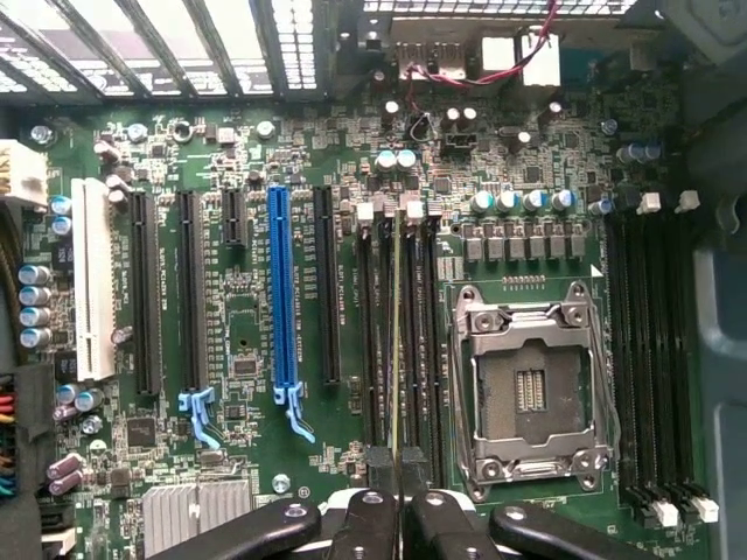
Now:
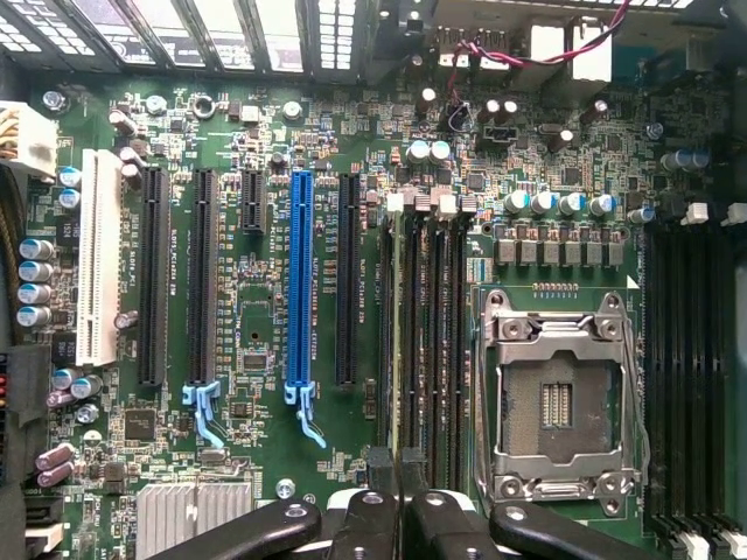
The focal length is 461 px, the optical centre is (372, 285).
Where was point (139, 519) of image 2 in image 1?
[146, 520]
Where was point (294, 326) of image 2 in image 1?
[279, 331]
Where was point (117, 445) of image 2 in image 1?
[121, 452]
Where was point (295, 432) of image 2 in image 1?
[286, 430]
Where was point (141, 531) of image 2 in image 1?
[149, 531]
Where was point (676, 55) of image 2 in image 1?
[622, 56]
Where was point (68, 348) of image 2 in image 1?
[70, 365]
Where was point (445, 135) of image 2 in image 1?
[410, 144]
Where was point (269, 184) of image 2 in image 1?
[247, 201]
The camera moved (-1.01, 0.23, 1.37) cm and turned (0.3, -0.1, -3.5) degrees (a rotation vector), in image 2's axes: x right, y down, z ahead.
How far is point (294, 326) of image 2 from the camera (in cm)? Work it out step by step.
In image 1: (279, 331)
Lens distortion: small
Without the rotation = (279, 331) rotated by (-0.3, 0.1, 3.5) degrees = (277, 328)
Parallax in x = 277 - 294 = -17 px
Pixels from centre = 277 - 372 = -95 px
Depth = (focal length × move right - pixels from centre × move ahead) / parallax = (461 × (-1.01) - (-95) × 1.37) / (-17) = (-465.61 - (-130.15)) / (-17) = -335.46 / (-17) = 19.7 cm
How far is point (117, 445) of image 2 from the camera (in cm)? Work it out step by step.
In image 1: (121, 452)
Lens distortion: small
Without the rotation = (121, 452) rotated by (-0.3, 0.1, 3.5) degrees = (112, 439)
Parallax in y = 439 - 445 = -6 px, too small to triangulate
Depth by eye ≈ 19.3 cm
